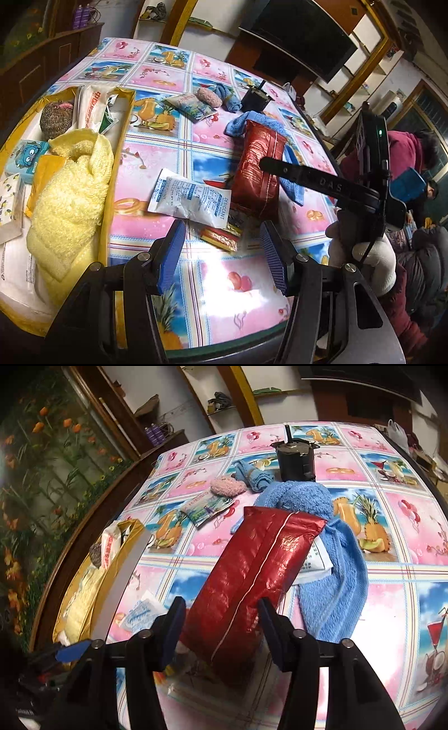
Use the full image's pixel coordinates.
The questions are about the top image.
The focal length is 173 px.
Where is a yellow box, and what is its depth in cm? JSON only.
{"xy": [108, 196], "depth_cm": 11.2}
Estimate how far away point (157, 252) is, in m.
0.078
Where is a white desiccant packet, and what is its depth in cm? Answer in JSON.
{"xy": [193, 200], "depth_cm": 17.2}
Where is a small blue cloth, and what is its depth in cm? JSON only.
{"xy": [228, 96], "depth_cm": 33.3}
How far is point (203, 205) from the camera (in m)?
0.171
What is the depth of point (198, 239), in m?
0.176
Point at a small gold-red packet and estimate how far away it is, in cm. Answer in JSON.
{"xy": [221, 235], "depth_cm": 18.0}
